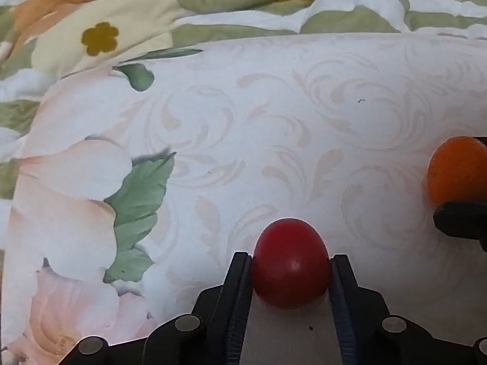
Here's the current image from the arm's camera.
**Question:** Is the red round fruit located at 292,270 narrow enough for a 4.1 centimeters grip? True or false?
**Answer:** true

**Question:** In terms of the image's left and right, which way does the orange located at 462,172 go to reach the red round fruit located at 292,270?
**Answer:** left

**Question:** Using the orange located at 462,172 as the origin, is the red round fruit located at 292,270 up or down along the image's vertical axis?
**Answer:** down

